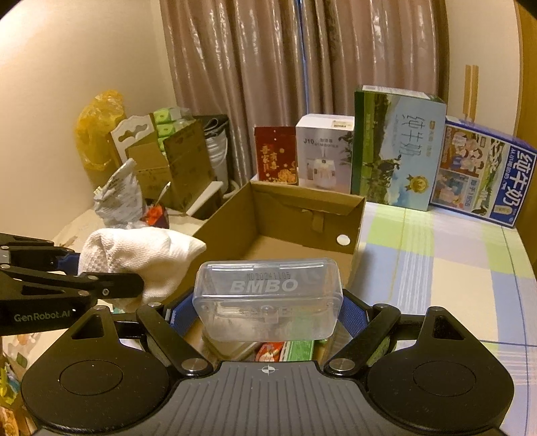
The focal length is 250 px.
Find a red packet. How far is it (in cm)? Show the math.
Position in the image: (275, 143)
Endpoints: (256, 156), (296, 154)
Size in the image = √((296 − 256)² + (156 − 154)²) = 40 px
Real size ≈ 10.0 cm
Depth = focal length × real size / size in the image = 250 × 10.0 / 40 = 62.5 cm
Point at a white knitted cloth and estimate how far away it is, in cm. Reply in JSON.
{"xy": [161, 255], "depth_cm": 17.3}
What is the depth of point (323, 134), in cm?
51.8
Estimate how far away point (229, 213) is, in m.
0.408
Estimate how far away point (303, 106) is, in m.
1.344
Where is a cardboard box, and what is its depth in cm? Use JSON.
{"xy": [187, 165], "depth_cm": 120.9}
